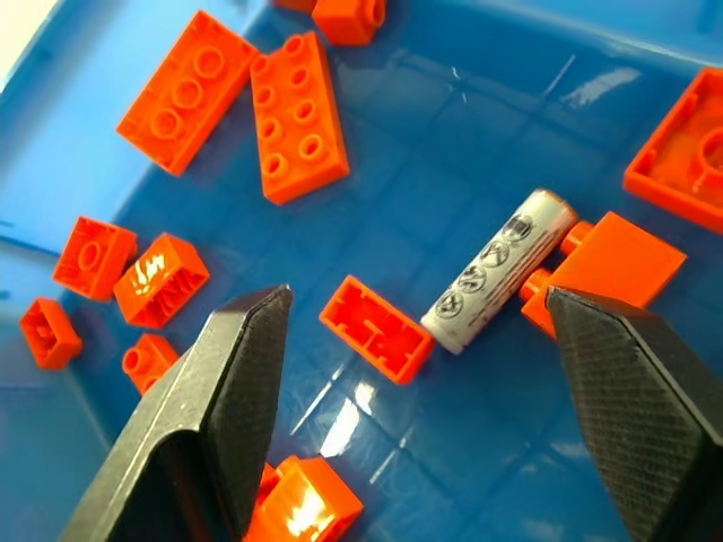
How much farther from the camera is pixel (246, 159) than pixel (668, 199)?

Around 72 mm deeper.

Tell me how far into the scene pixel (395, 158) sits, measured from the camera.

Somewhere near 153 mm.

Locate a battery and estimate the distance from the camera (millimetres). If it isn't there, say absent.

(497, 271), 121 mm

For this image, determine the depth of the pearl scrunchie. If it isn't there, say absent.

absent

